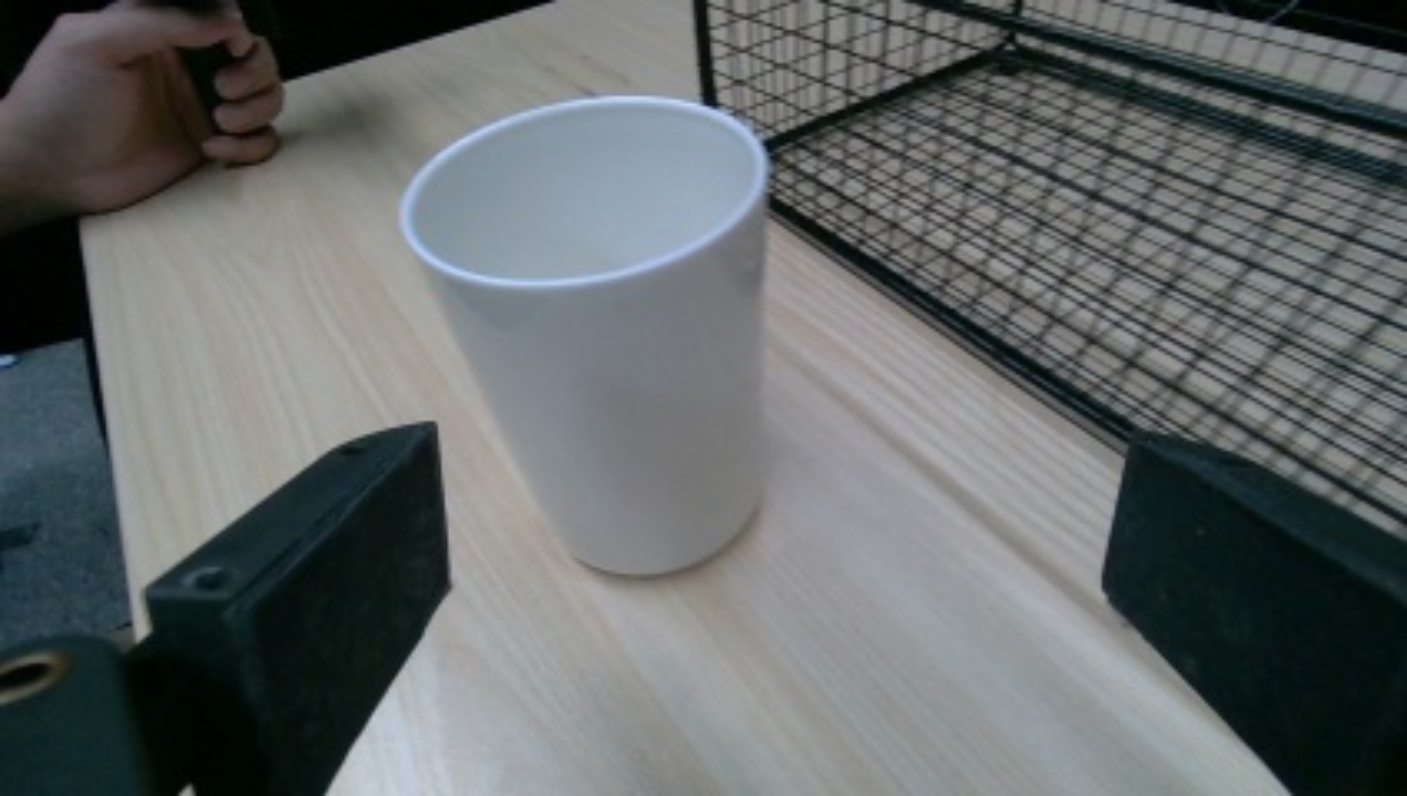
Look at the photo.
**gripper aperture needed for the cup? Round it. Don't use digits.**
six centimetres

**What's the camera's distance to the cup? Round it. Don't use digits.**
thirteen centimetres

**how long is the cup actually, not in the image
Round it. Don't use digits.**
twelve centimetres

